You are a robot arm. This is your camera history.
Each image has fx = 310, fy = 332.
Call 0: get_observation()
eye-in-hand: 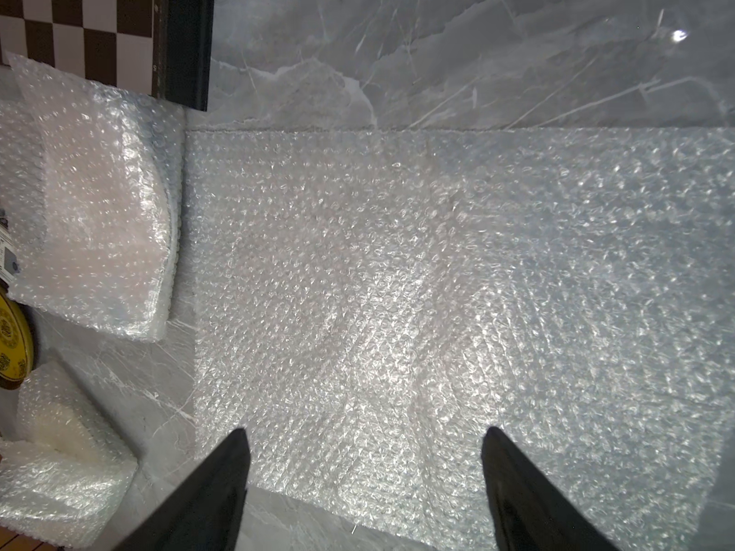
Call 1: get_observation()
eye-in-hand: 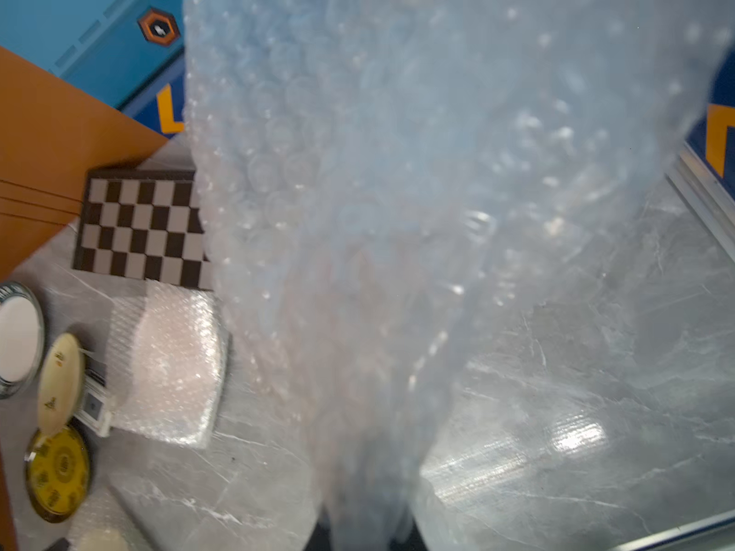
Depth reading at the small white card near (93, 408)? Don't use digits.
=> fifty centimetres
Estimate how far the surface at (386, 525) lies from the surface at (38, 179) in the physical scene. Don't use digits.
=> seventy centimetres
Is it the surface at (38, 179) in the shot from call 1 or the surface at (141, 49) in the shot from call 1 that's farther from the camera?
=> the surface at (38, 179) in the shot from call 1
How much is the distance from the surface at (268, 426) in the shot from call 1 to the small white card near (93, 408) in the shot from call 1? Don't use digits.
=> thirty-one centimetres
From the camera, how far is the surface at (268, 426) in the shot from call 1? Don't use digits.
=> forty-three centimetres
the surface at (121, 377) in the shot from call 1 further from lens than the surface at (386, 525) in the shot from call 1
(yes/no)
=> yes
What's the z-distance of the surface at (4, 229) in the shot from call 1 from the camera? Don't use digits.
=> fifty-four centimetres
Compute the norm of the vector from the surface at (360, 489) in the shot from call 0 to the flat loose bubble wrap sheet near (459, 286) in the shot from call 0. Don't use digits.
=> twenty centimetres
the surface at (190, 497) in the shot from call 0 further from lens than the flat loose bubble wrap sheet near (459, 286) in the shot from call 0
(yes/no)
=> no
